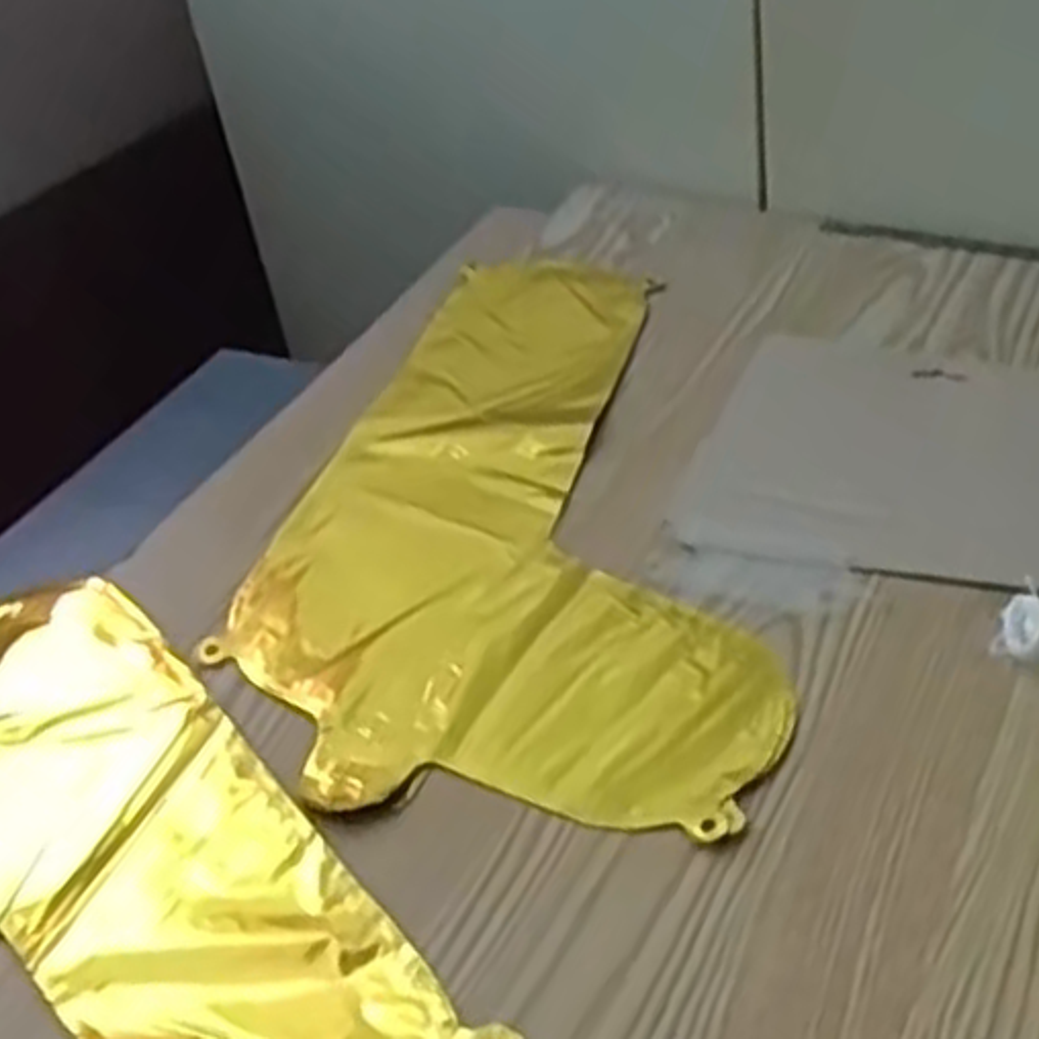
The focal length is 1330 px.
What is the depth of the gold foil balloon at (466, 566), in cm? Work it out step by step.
Edge pixels: (194, 655), (775, 655)
True span ≈ 27.9 cm
Span in pixels = 775 − 194 = 581 px
Depth = focal length × true span / span in pixels = 1330 × 27.9 / 581 = 63.9 cm
